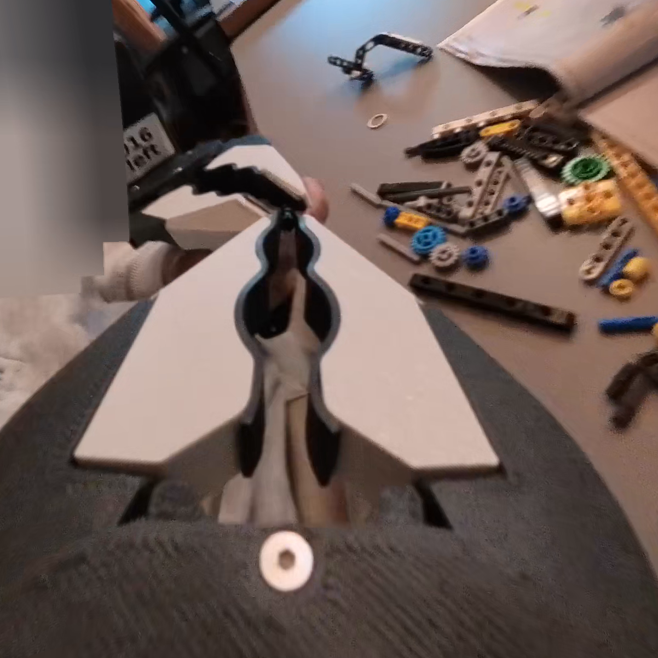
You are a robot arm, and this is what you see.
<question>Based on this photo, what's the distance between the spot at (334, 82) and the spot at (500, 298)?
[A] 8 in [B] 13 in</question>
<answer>B</answer>
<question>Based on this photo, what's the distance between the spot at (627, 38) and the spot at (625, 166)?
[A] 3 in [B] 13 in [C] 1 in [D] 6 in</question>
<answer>A</answer>
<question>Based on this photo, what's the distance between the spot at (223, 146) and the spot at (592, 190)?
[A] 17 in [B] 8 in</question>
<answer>B</answer>
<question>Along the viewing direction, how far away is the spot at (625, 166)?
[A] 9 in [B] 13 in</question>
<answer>A</answer>
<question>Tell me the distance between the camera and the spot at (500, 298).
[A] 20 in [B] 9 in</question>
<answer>B</answer>
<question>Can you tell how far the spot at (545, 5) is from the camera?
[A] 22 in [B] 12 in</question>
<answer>B</answer>
